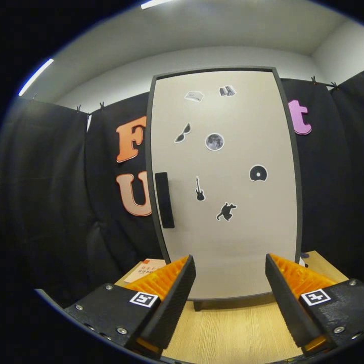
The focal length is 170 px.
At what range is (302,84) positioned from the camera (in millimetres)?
736

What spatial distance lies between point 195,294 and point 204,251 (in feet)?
0.543

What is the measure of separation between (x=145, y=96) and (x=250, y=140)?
3.358 ft

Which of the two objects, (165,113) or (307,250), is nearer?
(165,113)

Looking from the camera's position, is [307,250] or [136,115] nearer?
[307,250]

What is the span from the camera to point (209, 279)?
34.4 cm

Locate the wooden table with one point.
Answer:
(229, 328)

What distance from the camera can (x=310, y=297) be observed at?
45 mm

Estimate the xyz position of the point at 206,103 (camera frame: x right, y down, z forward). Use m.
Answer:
(0.047, -0.217, 0.356)

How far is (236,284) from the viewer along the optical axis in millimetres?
329

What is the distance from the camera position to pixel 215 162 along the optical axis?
34.6 centimetres

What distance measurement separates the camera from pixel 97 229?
1037mm

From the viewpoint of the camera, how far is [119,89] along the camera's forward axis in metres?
1.195

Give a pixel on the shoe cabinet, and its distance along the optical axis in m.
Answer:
[224,182], 0.341 m

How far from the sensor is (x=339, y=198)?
671 mm

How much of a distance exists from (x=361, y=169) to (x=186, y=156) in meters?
1.059

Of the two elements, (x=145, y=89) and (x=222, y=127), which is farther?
(x=145, y=89)

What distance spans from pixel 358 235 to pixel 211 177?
112.2 centimetres

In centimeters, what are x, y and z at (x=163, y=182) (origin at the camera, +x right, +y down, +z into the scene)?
(-4.1, 0.2, 35.9)
